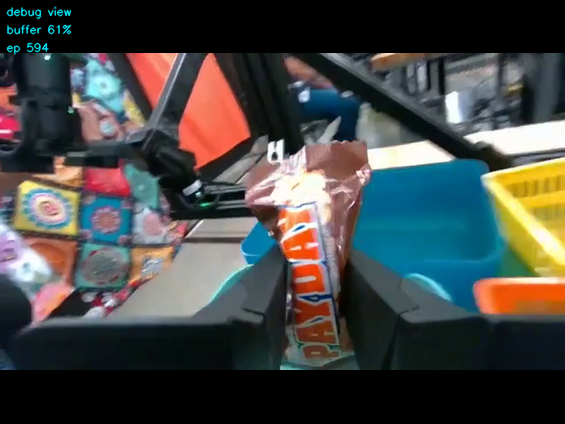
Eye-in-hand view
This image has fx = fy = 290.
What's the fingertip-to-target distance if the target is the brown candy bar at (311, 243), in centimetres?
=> 2.7 centimetres
